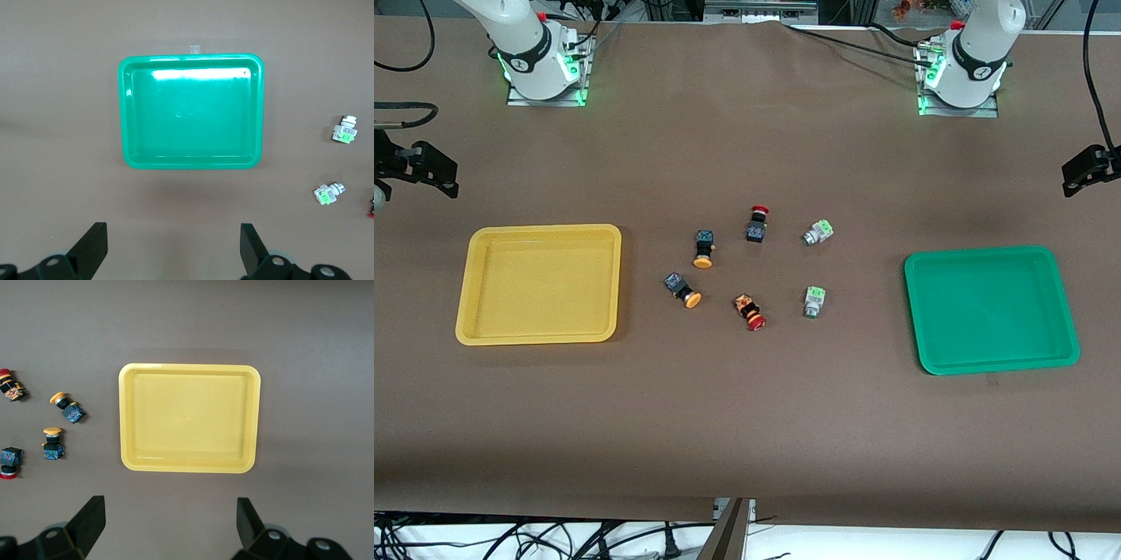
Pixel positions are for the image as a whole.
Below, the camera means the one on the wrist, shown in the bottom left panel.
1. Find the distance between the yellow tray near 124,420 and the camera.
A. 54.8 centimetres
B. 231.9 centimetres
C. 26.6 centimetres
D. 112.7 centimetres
A. 54.8 centimetres
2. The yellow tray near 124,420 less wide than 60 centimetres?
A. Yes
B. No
A. Yes
